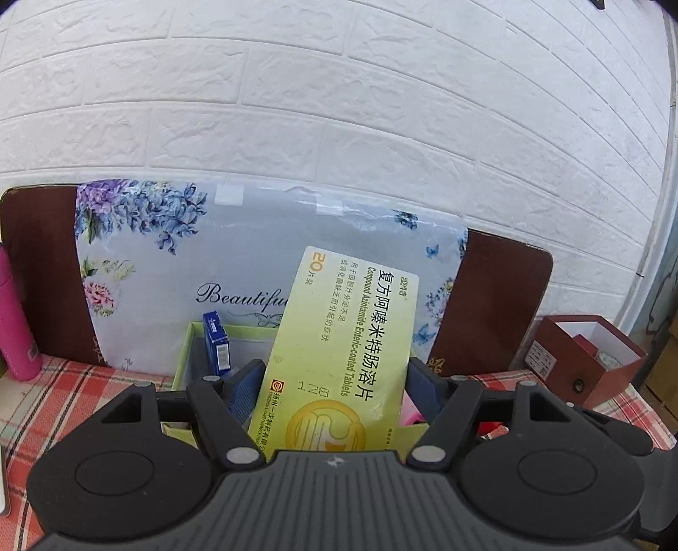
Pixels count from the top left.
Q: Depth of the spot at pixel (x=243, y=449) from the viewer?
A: I'd estimate 6.1 cm.
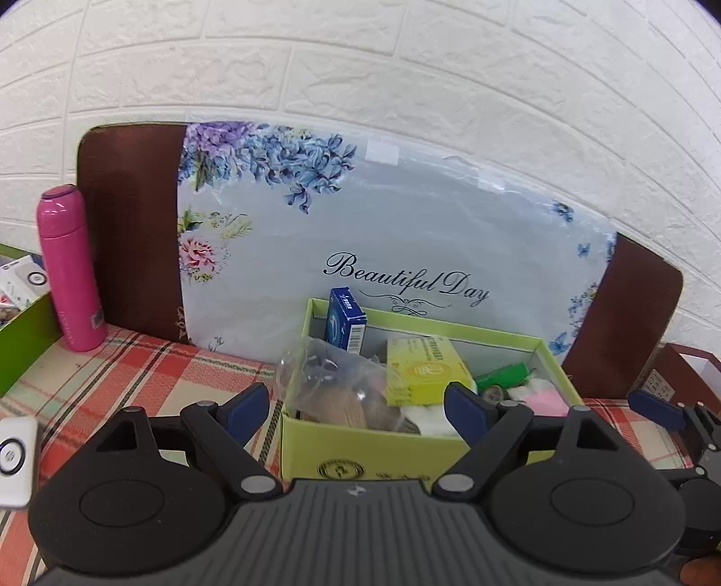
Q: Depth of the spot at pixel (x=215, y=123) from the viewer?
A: I'd estimate 26.8 cm.
